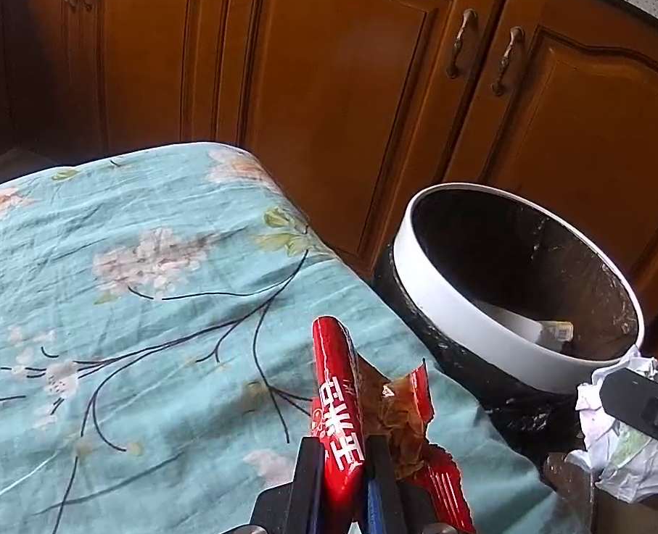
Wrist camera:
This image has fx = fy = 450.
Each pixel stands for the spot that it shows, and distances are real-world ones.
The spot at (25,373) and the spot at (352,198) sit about 684 millimetres from each other.
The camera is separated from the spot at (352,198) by 825 millimetres.
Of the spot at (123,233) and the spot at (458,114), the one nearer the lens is the spot at (123,233).
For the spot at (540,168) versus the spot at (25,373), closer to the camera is the spot at (25,373).
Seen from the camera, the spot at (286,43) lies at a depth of 712 millimetres.
